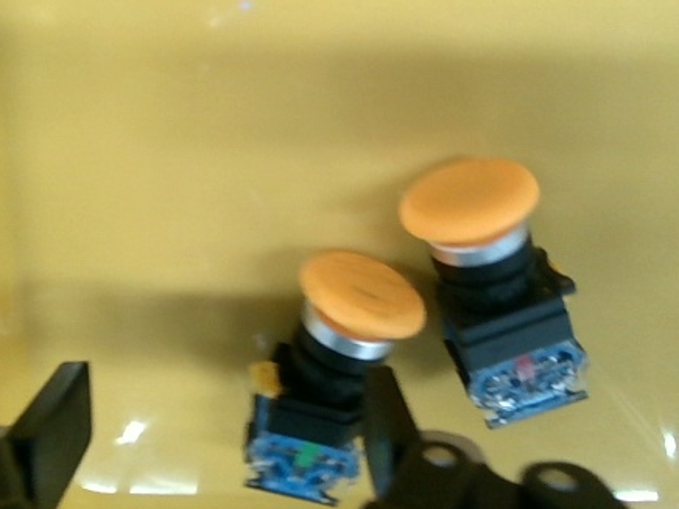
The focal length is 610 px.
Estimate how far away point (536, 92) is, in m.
0.18
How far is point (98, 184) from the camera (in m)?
0.19
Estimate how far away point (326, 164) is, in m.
0.19
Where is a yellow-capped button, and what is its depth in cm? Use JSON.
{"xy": [466, 201], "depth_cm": 16.9}
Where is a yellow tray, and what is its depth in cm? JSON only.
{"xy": [159, 72], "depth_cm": 18.1}
